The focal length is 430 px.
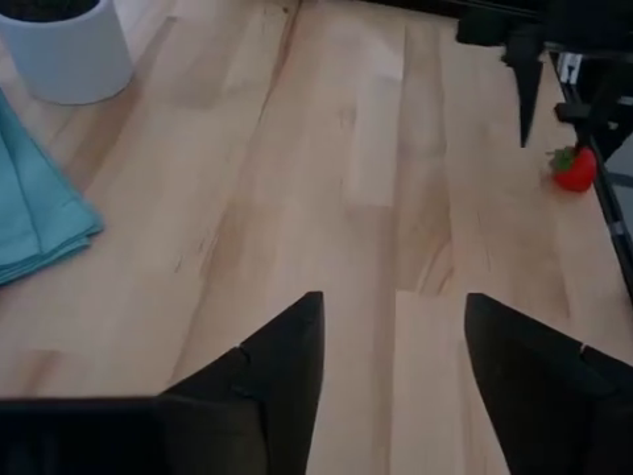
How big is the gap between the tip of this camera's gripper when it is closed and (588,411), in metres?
0.06

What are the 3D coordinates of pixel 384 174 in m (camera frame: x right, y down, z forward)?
(0.063, -0.058, 0.390)

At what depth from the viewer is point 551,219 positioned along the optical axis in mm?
374

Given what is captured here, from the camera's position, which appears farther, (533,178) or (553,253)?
(533,178)

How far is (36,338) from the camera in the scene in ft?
0.93

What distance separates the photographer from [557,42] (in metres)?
0.31

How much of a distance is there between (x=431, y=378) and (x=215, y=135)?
282 millimetres

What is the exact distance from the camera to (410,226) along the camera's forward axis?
35.6 cm

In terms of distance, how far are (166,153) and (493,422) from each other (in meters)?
0.36

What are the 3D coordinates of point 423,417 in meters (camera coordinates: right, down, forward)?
(0.069, 0.115, 0.265)

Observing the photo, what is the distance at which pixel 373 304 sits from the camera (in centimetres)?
31.1

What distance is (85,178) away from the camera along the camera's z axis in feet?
1.19

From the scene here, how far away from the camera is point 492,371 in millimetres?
86

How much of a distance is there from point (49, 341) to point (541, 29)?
1.353 ft

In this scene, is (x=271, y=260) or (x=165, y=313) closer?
(x=165, y=313)

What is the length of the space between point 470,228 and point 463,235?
1.1 centimetres

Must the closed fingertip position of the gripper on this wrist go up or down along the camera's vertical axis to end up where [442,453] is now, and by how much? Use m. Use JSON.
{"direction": "down", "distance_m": 0.113}

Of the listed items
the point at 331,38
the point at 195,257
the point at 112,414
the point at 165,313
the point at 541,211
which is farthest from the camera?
the point at 331,38

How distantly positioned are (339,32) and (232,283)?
1.213 feet

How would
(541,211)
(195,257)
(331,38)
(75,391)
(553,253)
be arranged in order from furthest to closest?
(331,38) > (541,211) > (553,253) > (195,257) > (75,391)

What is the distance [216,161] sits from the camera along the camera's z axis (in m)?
0.38

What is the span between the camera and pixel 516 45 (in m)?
0.32

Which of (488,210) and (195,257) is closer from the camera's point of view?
(195,257)

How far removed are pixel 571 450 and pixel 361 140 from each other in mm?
377

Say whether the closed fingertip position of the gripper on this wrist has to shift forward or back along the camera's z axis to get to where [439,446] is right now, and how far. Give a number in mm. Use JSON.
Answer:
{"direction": "forward", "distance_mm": 148}

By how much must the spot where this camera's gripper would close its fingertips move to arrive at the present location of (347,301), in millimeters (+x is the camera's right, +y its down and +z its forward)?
(3, 27, 203)

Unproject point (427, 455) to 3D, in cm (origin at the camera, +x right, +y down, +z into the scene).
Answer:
(6.8, 13.3, 25.2)
